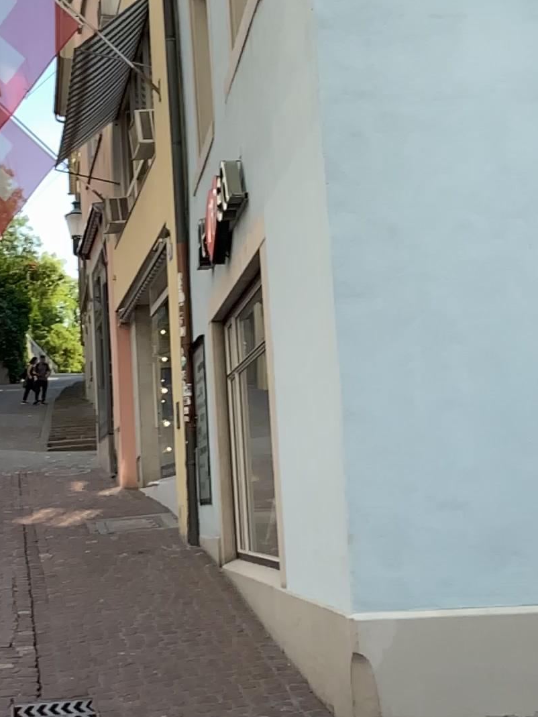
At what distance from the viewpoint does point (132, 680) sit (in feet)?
16.2

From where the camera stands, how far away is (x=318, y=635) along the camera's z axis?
4.70 metres

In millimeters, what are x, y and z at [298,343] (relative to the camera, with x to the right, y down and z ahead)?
(132, -65, 4807)

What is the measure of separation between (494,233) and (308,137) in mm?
865

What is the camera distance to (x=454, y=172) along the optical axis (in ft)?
14.4

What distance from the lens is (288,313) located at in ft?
16.1

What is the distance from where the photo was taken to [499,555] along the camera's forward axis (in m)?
4.18

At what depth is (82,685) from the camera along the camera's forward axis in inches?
192

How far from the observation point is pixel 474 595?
4.16m

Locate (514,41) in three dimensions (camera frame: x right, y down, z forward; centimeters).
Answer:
(101, -130, 444)

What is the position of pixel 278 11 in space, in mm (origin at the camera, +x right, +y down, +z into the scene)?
(40, -1513, 4714)

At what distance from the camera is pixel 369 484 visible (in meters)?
4.24

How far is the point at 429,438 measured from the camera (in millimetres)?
4240
